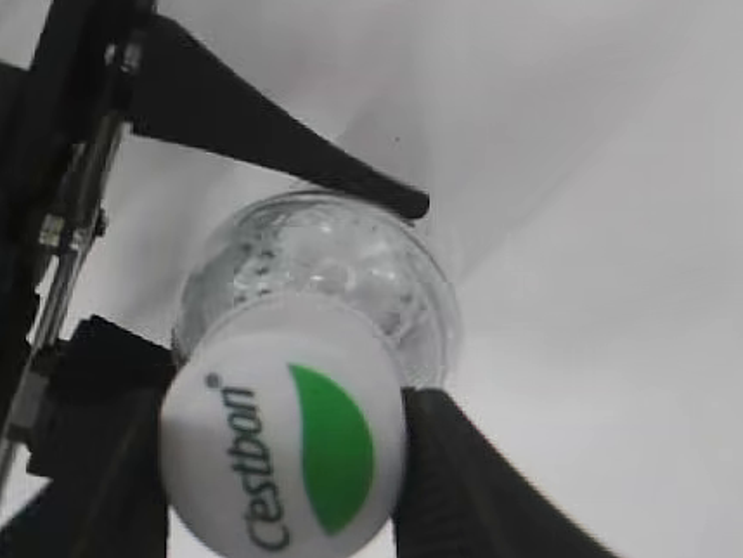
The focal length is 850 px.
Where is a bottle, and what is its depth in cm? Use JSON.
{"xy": [321, 311], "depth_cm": 11.4}
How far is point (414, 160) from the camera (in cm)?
27.0
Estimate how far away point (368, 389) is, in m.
0.104
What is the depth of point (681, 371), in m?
0.266
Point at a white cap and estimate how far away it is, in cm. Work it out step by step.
Pixel: (283, 418)
Edge pixels: (161, 434), (404, 434)
Size in the image = 404 - 161 = 243 px
Real size ≈ 3.0 cm
Distance = focal length × real size / size in the image = 850 × 3.0 / 243 = 10.5 cm
